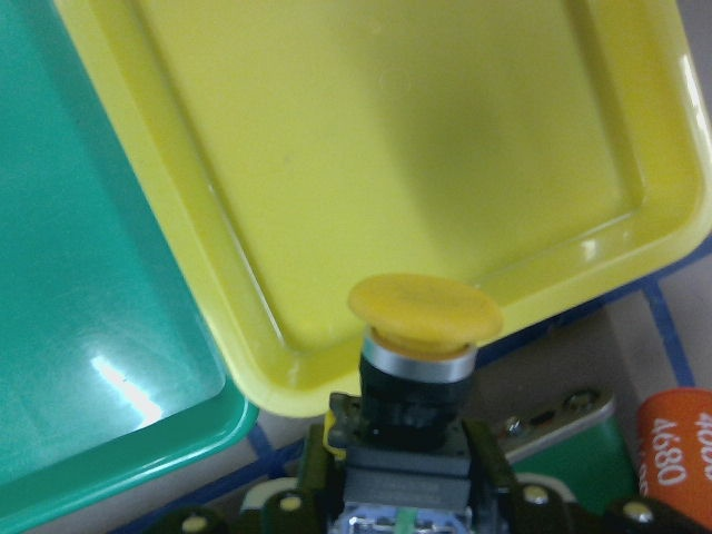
Query: Please tell me the depth of point x=454, y=164 as seen from the camera. In centimeters, please.
Result: 27.5 cm
Query: Please tell me the depth of point x=71, y=471 as seen from the camera. In centimeters, please.
Result: 27.6 cm
Query: Please tell me the depth of point x=96, y=411 as seen from the camera. In centimeters, please.
Result: 28.2 cm
Query: Please tell me the depth of point x=628, y=48 as seen from the camera. In centimeters, please.
Result: 25.8 cm
